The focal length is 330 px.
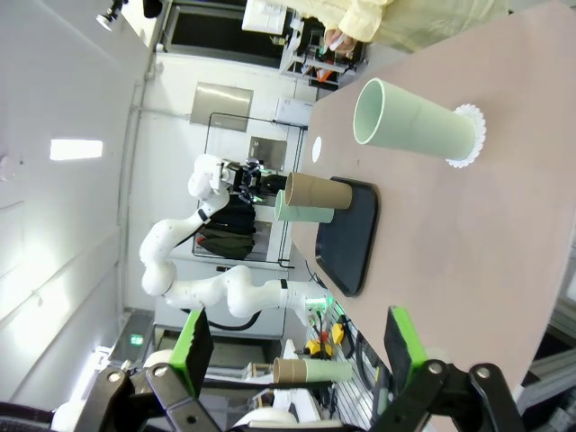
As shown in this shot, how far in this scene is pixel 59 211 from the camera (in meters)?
2.351

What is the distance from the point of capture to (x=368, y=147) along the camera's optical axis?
2.443 feet

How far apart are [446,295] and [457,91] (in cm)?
31.2

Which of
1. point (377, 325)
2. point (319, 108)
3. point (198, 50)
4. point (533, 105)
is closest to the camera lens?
point (533, 105)

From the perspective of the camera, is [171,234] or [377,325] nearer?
[377,325]

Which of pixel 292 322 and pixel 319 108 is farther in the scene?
pixel 292 322

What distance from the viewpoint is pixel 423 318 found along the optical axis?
18.58 inches

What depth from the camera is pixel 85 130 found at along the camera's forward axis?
260.8cm

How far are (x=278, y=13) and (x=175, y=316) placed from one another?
4.156 meters

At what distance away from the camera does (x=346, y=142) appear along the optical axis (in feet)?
2.889

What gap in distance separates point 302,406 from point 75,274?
270.4 cm

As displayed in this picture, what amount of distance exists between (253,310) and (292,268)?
357.9 cm

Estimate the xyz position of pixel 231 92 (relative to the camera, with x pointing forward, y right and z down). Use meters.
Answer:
(4.228, -0.811, -1.874)

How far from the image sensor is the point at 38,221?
6.515 ft

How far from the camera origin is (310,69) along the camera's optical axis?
3.448 m

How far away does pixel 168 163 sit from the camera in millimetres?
4307

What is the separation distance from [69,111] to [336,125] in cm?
243.3

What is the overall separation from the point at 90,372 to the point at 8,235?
2.206 metres

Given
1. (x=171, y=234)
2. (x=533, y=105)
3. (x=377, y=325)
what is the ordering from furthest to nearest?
(x=171, y=234)
(x=377, y=325)
(x=533, y=105)

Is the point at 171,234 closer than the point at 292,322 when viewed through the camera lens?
Yes

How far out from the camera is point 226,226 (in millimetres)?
4288

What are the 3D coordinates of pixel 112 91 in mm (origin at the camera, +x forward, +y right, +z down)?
(3030, -1963, -1504)

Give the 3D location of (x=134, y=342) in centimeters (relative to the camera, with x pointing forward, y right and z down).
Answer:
(419.9, -227.4, 168.7)
